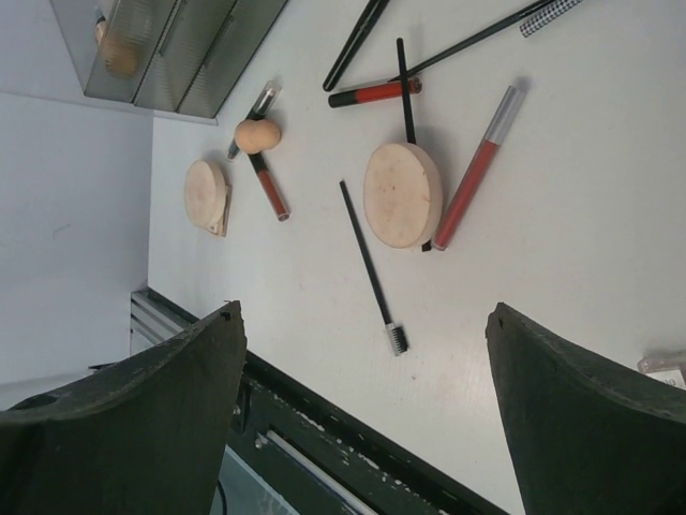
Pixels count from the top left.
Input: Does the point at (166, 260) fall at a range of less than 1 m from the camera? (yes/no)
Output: Yes
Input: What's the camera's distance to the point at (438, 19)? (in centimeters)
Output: 36.3
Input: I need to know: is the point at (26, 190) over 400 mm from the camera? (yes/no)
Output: Yes
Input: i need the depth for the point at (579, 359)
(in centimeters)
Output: 9.4
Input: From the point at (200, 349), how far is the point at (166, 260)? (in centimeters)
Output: 70.4
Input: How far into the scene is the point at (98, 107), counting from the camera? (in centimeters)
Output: 77.4
